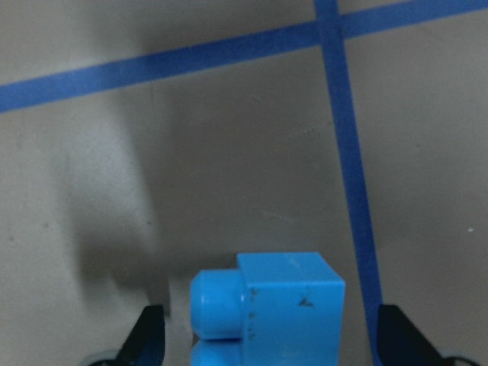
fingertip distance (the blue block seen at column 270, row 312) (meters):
0.030
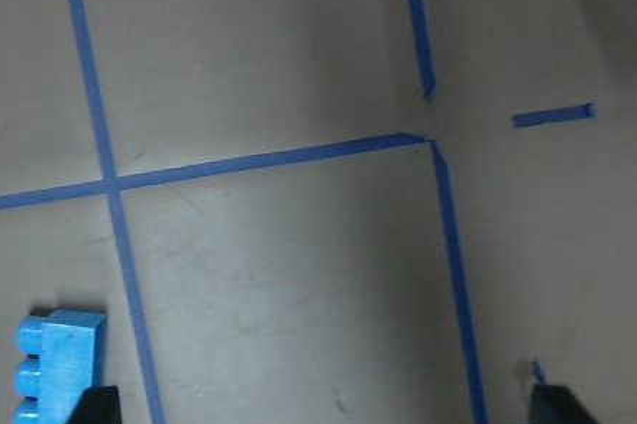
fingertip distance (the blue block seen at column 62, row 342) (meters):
0.356
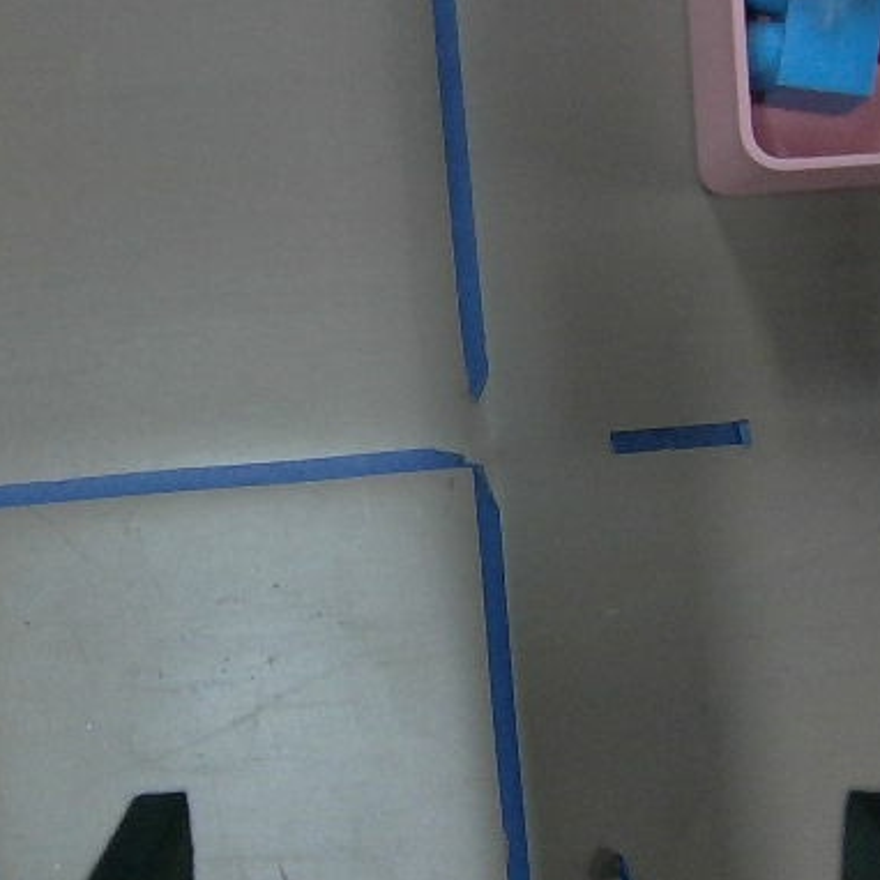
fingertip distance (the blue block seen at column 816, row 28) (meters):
0.367
